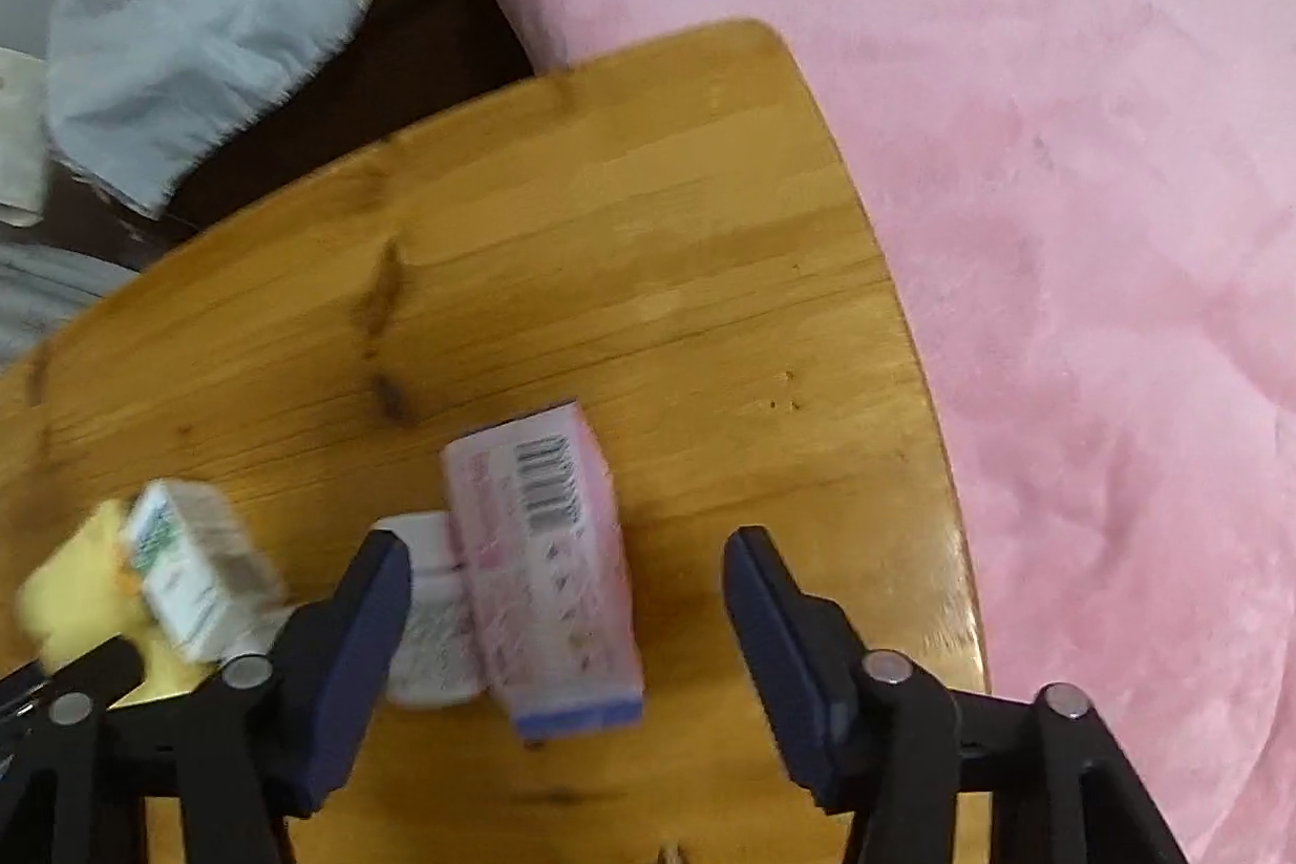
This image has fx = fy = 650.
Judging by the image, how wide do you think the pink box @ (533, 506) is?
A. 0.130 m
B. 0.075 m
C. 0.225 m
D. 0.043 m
D

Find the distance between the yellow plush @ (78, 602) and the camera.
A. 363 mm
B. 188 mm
B

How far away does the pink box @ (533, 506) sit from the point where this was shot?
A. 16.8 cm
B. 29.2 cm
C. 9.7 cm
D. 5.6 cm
A

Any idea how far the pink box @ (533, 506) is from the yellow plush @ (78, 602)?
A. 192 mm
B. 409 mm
A

